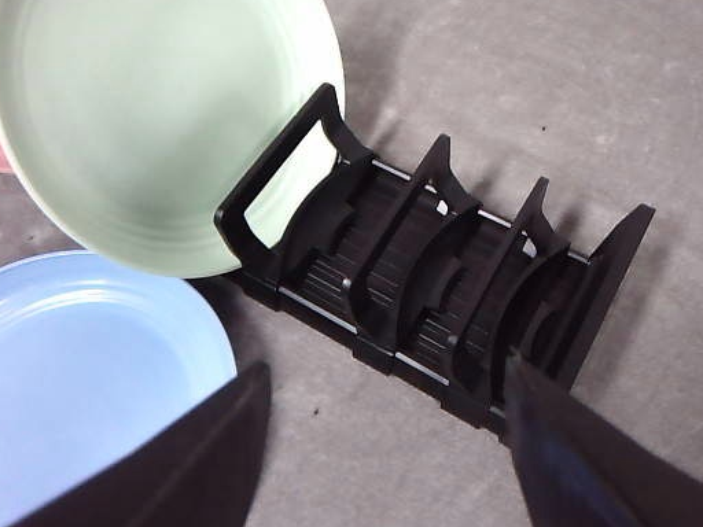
Is the gripper to the left or right of the blue plate seen at (73, 353) in the image?
Answer:
right
Which side should the gripper move toward to increase its distance from the pale green plate seen at (161, 34)?
Answer:
right
The blue plate seen at (73, 353) stays where it is. Does the pale green plate seen at (161, 34) need to move up or down in the image to get there?
Answer:
down
Would the fingertips end up beyond the blue plate seen at (73, 353) if the gripper moved forward exactly 8.9 cm? Reply YES or NO.
Answer:
NO
